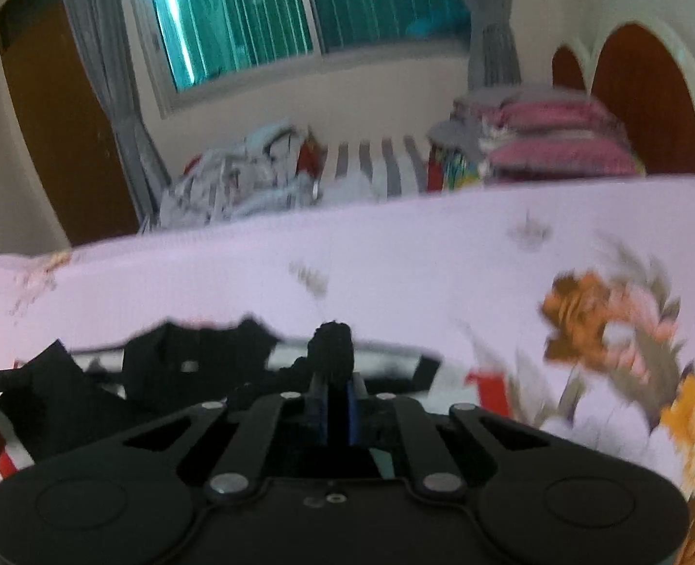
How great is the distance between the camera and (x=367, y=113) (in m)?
1.615

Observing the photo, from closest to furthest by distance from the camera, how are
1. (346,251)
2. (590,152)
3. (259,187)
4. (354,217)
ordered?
1. (346,251)
2. (354,217)
3. (590,152)
4. (259,187)

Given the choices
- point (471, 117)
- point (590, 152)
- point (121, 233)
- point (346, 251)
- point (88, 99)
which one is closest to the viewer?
point (346, 251)

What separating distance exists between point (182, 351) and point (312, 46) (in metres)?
1.728

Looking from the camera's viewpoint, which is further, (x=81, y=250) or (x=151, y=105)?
(x=151, y=105)

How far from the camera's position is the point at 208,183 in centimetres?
121.2

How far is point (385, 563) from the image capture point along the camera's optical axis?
0.125 feet

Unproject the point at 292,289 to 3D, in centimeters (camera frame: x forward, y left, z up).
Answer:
(34.0, 5.2, -0.6)

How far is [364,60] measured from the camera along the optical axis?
58.74 inches

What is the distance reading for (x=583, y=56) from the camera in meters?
1.040

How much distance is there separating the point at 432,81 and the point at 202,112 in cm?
116.6

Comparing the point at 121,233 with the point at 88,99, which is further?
the point at 121,233

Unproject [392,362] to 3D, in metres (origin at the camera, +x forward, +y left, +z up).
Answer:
(0.240, -0.031, -0.054)

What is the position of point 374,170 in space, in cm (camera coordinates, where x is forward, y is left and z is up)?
(134.2, -10.6, 43.2)

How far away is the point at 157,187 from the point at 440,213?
182.5 cm

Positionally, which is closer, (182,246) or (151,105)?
(182,246)

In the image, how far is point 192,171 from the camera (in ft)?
4.103

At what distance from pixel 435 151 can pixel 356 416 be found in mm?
1365

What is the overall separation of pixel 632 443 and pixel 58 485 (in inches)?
10.35

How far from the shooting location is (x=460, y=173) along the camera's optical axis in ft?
3.090

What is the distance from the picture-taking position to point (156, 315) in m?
0.346

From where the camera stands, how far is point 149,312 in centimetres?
35.2

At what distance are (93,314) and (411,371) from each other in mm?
386
